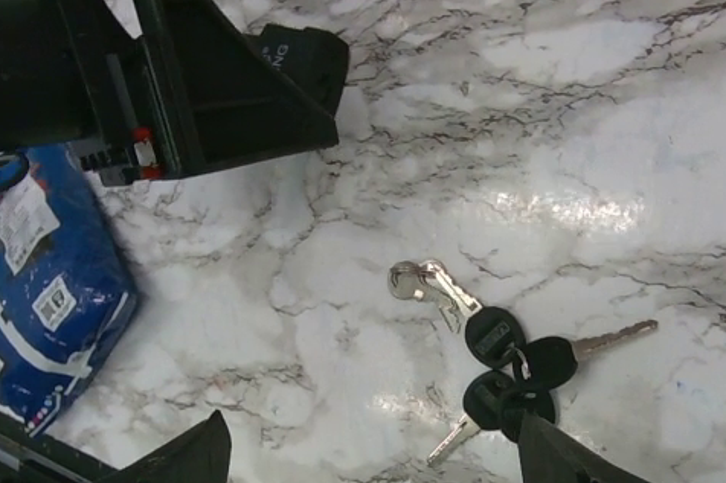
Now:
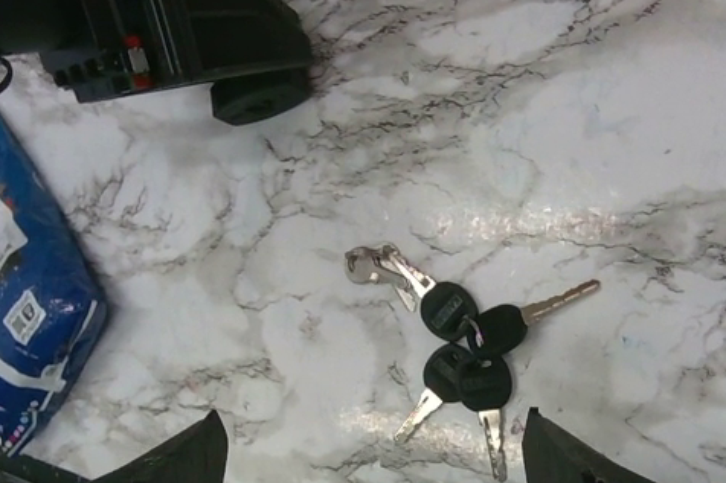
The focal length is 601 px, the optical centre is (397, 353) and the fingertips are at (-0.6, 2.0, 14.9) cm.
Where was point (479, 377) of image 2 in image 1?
[522, 408]
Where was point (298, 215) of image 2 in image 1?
[341, 221]
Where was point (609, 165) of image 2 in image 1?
[678, 201]
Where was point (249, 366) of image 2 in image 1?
[280, 371]
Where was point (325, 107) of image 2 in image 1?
[377, 111]
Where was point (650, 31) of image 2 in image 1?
out of view
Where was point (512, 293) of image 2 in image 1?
[563, 325]
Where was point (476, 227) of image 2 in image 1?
[530, 253]
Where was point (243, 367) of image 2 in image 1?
[274, 371]
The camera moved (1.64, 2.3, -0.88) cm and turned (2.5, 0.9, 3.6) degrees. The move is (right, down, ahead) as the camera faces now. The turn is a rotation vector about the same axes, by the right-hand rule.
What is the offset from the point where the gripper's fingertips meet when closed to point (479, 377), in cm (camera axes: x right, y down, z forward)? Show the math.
Match in image 1: (522, 408)
Lens distortion: small
Without the rotation = (522, 408) rotated by (-2.5, -0.9, -3.6) degrees = (517, 427)
Disparity in y = 427 - 377 = 50 px
Pixels from centre = 427 - 353 = 74 px
Depth = (focal length × move down - pixels from centre × move ahead) / disparity = (601 × 2.3 - 74 × (-0.88)) / 50 = (1382.3 - (-65.12)) / 50 = 1447.42 / 50 = 28.9 cm
Right of the camera = (x - centre x) × depth / focal length = (479 - 397) × 28.9 / 601 = 3.9 cm
Down from the camera = (y - centre y) × depth / focal length = (377 - 353) × 28.9 / 601 = 1.2 cm
From the fingertips = (right, down, depth) - fingertips = (3.9, 1.2, 28.9) - (-0.6, 2.0, 14.9) = (4.5, -0.8, 14.0) cm
Is that point where the fingertips would close? no
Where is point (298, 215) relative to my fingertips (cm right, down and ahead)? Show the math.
Match in image 1: (341, 221)
Lens distortion: small
Without the rotation = (341, 221) rotated by (-2.5, -0.9, -3.6) degrees = (325, 252)
Disparity in y = 252 - 215 = 37 px
Pixels from centre = 252 - 353 = -101 px
Depth = (focal length × move down - pixels from centre × move ahead) / disparity = (601 × 2.3 - (-101) × (-0.88)) / 37 = (1382.3 - 88.88) / 37 = 1293.42 / 37 = 35.0 cm
Right of the camera = (x - centre x) × depth / focal length = (298 - 397) × 35.0 / 601 = -5.8 cm
Down from the camera = (y - centre y) × depth / focal length = (215 - 353) × 35.0 / 601 = -8.0 cm
From the fingertips = (right, down, depth) - fingertips = (-5.8, -8.0, 35.0) - (-0.6, 2.0, 14.9) = (-5.2, -10.0, 20.1) cm
Is that point where the fingertips would close? no
